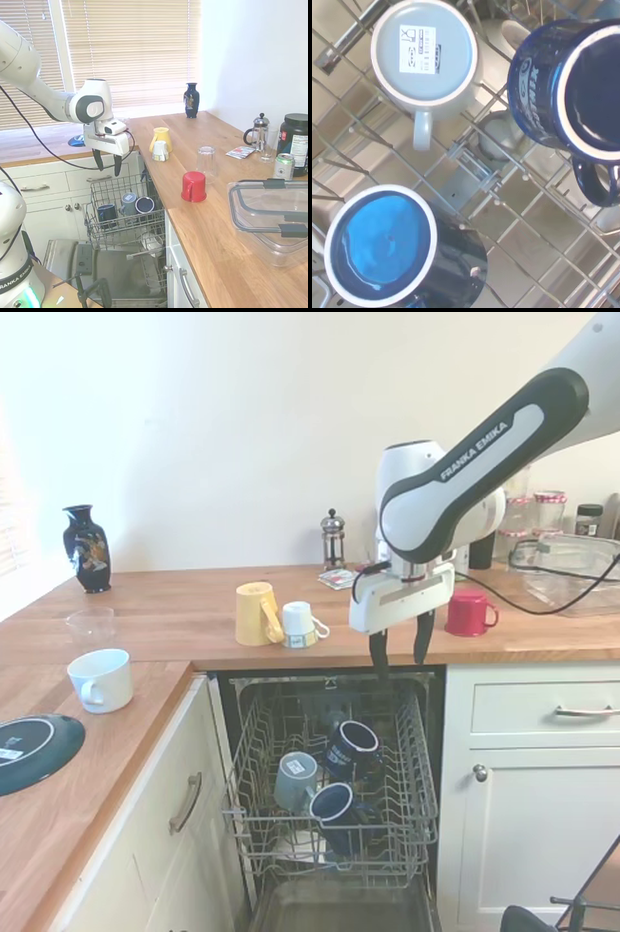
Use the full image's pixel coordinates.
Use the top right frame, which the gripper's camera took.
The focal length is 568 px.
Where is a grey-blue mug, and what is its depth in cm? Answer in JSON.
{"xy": [423, 53], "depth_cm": 41.1}
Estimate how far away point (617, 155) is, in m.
0.383
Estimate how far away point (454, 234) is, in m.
0.399
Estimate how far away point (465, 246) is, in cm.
41.6
